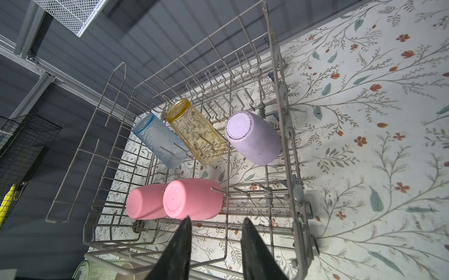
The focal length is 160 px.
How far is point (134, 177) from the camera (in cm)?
64.8
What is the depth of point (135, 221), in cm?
48.4
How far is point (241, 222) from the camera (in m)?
0.333
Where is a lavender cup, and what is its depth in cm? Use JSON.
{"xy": [251, 135], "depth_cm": 23.8}
